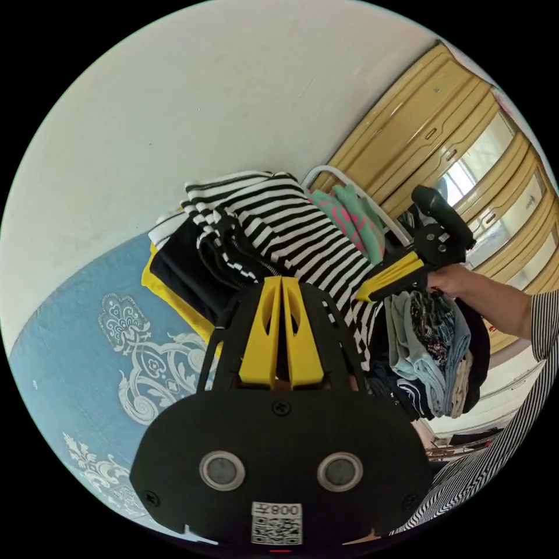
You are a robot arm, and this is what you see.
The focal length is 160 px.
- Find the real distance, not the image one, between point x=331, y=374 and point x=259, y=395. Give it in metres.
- Roughly 0.032 m.
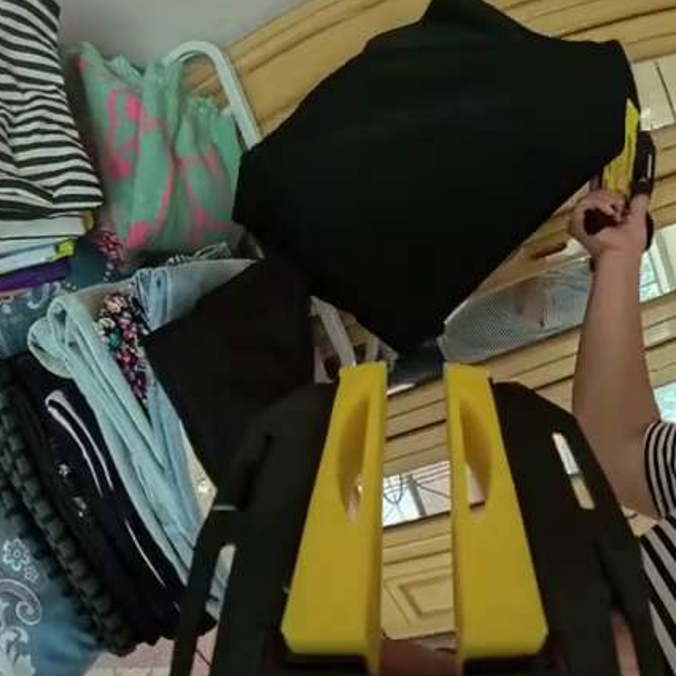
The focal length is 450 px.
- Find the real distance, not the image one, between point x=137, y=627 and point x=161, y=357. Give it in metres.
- Roughly 0.440 m.
